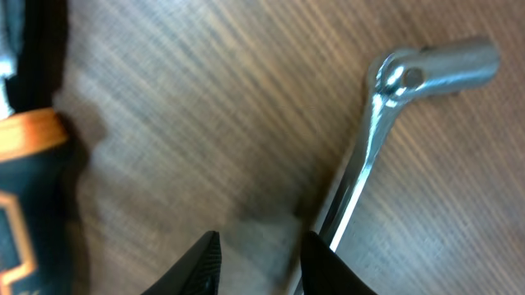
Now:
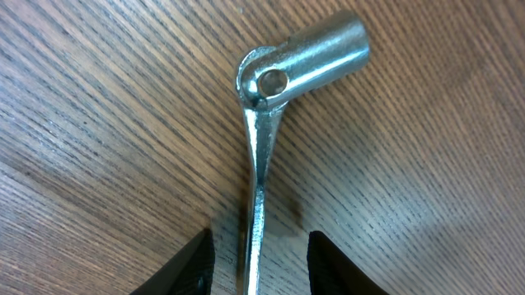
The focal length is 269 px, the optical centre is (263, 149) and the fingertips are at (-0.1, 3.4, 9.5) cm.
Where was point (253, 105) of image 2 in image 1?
[387, 94]
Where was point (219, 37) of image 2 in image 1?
[357, 43]
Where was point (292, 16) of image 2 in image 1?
[419, 27]
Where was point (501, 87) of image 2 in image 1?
out of view
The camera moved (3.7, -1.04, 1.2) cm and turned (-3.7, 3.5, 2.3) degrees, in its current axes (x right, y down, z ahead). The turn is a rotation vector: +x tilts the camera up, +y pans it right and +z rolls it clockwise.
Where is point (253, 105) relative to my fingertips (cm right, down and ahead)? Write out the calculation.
In image 1: (387, 94)
Lens distortion: small
Without the rotation = (387, 94) rotated by (3.7, -3.5, -2.3) degrees = (367, 73)
Parallax in x = 367 - 253 = 114 px
Pixels from centre = 367 - 263 = 104 px
Depth = (focal length * move right - pixels from centre * move ahead) / parallax = (269 * 3.7 - 104 * 1.2) / 114 = (995.3 - 124.8) / 114 = 870.5 / 114 = 7.6 cm
Right of the camera = (x - centre x) * depth / focal length = (253 - 263) * 7.6 / 269 = -0.3 cm
Down from the camera = (y - centre y) * depth / focal length = (105 - 149) * 7.6 / 269 = -1.2 cm
Offset = (right, down, depth) - fingertips = (-0.3, -1.2, 7.6) - (-0.1, 3.4, 9.5) = (-0.2, -4.6, -1.9) cm
Between the fingers? no
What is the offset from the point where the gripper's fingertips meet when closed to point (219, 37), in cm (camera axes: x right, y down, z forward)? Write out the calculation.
In image 1: (357, 43)
Lens distortion: small
Without the rotation = (357, 43) rotated by (3.7, -3.5, -2.3) degrees = (337, 21)
Parallax in x = 337 - 219 = 118 px
Pixels from centre = 337 - 263 = 74 px
Depth = (focal length * move right - pixels from centre * move ahead) / parallax = (269 * 3.7 - 74 * 1.2) / 118 = (995.3 - 88.8) / 118 = 906.5 / 118 = 7.7 cm
Right of the camera = (x - centre x) * depth / focal length = (219 - 263) * 7.7 / 269 = -1.3 cm
Down from the camera = (y - centre y) * depth / focal length = (37 - 149) * 7.7 / 269 = -3.2 cm
Offset = (right, down, depth) - fingertips = (-1.3, -3.2, 7.7) - (-0.1, 3.4, 9.5) = (-1.2, -6.6, -1.8) cm
Between the fingers? no
